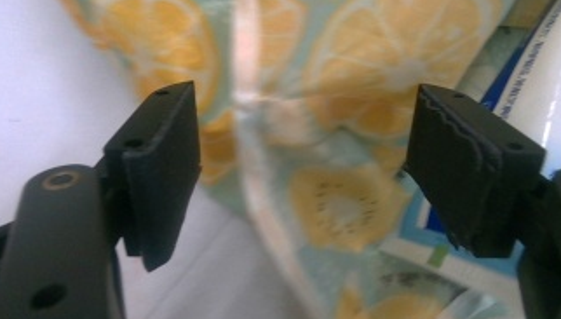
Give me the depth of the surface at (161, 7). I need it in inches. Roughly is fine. ~5 inches
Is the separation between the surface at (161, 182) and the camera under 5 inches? yep
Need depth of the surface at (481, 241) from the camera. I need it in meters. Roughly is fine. ~0.08 meters
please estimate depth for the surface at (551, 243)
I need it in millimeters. ~68 millimeters
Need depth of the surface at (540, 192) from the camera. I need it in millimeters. ~76 millimeters
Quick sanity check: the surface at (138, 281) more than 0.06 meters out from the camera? yep
